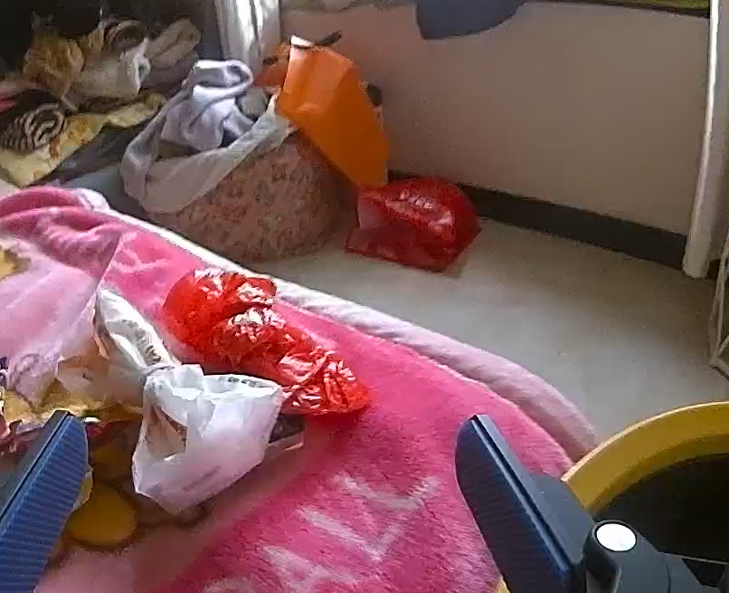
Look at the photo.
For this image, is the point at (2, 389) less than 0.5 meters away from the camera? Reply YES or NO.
YES

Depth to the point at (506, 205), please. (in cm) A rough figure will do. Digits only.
160

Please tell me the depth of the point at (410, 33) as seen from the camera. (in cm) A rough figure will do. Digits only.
149

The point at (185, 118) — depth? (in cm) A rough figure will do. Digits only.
141

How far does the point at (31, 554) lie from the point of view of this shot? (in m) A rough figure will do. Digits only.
0.08

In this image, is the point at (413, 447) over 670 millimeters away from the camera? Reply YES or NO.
NO

